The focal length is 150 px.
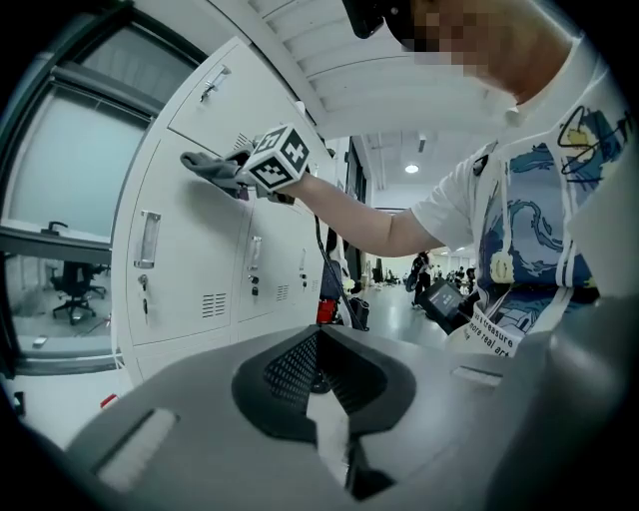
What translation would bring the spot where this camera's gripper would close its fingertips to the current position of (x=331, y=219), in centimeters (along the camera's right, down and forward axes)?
(1.8, -12.5, 20.0)

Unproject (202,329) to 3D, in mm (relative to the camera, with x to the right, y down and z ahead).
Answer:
(-294, 193, 297)

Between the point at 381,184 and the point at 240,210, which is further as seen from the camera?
the point at 381,184

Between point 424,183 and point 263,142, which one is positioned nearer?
point 263,142

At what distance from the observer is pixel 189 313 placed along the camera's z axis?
0.888 ft

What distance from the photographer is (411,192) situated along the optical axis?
5101 mm

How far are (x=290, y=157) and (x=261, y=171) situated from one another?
0.049m

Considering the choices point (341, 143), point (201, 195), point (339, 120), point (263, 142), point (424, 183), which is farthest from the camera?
point (424, 183)

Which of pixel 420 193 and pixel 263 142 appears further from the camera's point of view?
pixel 420 193

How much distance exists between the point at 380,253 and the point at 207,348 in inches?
20.04

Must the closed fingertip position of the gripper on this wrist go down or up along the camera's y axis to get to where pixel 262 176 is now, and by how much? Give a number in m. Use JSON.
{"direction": "up", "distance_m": 0.176}

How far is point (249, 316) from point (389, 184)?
21.992ft

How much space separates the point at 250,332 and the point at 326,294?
0.919 metres

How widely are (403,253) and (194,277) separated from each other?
0.480 metres

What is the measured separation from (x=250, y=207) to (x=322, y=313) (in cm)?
118.8

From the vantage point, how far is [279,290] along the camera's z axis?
56.4cm

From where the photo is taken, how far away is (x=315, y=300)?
0.860 metres

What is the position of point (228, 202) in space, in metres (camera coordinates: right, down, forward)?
(-0.235, -0.132, 0.342)

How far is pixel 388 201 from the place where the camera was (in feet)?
17.794

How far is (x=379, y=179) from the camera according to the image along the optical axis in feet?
17.488

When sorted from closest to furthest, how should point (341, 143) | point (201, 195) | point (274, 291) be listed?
point (201, 195), point (274, 291), point (341, 143)

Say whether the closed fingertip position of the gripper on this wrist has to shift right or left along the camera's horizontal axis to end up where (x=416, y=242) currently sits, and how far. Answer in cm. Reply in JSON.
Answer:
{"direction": "right", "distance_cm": 19.6}

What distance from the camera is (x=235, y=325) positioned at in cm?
38.9

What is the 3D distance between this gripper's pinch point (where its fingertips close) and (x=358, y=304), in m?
1.904

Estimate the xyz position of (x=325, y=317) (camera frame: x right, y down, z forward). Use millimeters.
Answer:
(60, 609, 1348)

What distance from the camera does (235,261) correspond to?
383 millimetres

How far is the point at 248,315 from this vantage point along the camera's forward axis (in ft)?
1.419
